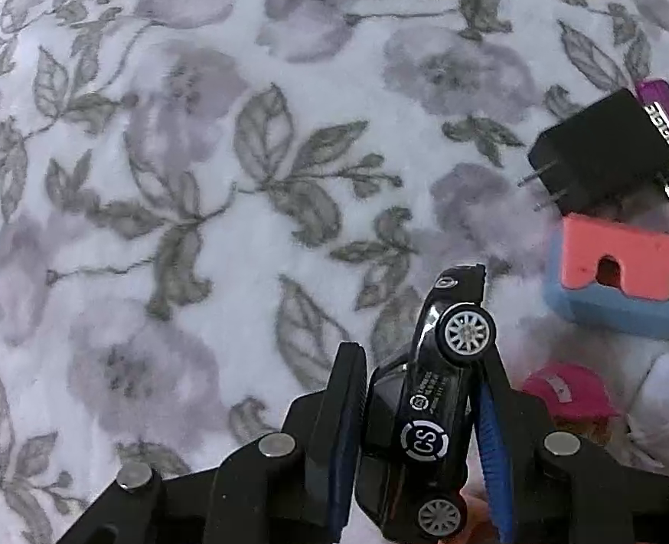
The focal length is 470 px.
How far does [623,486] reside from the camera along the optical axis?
0.195 feet

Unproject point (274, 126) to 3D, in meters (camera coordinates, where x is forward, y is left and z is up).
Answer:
(0.201, 0.028, 0.063)

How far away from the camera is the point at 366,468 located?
4.08 inches

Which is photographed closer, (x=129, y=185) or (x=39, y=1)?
(x=129, y=185)

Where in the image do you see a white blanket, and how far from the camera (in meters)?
(123,107), 0.212 meters

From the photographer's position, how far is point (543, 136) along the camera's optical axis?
16.7cm

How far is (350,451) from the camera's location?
88mm

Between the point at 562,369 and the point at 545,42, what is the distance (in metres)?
0.169

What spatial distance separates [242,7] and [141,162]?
10.1 centimetres

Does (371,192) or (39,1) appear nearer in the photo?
(371,192)

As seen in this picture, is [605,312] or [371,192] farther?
[371,192]

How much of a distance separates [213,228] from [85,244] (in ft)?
0.213

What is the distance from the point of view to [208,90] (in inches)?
8.19

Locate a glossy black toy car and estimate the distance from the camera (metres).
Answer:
[426,421], 0.098 metres

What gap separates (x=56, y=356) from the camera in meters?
0.183

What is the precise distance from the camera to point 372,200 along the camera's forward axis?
0.622 feet

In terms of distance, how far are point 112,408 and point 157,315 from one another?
4.5cm

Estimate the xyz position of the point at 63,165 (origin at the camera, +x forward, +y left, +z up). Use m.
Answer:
(0.207, 0.140, 0.050)

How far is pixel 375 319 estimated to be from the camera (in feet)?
0.583

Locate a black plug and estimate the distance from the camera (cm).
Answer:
(598, 153), 16.0 cm
